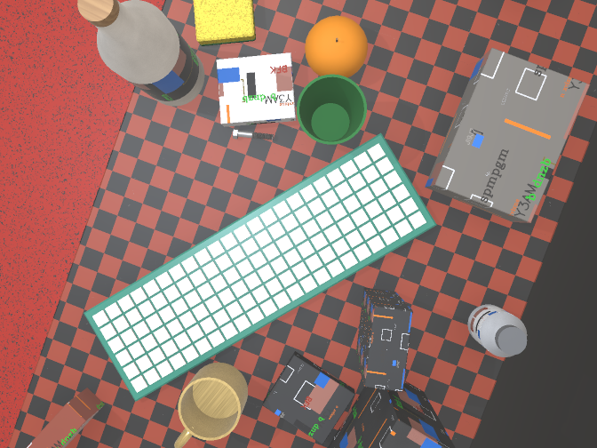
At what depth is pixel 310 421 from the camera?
2.695 feet

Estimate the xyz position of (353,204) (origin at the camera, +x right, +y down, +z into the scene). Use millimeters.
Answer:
(66, -23, 823)

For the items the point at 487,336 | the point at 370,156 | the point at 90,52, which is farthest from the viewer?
the point at 90,52

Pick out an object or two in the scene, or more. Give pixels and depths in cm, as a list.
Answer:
- cup [331, 109]: 83.5 cm
- bottle [145, 49]: 63.0 cm
- mug [211, 403]: 84.7 cm
- box [506, 136]: 75.8 cm

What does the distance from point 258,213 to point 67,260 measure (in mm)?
1010

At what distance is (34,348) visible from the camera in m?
1.69

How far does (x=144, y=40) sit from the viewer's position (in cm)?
62.2

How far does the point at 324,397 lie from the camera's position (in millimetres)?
820

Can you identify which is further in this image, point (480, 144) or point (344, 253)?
point (344, 253)

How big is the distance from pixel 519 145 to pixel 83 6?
47.8cm

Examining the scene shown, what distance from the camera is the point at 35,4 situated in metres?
1.67

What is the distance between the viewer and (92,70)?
5.475 ft

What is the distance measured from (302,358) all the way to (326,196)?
0.20m

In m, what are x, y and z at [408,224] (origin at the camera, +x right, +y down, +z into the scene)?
(0.132, 0.001, 0.821)

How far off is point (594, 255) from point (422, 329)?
19.25 inches

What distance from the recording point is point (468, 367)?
0.84 m

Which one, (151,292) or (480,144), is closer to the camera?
(480,144)

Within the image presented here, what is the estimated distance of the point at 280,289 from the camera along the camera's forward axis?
2.717ft
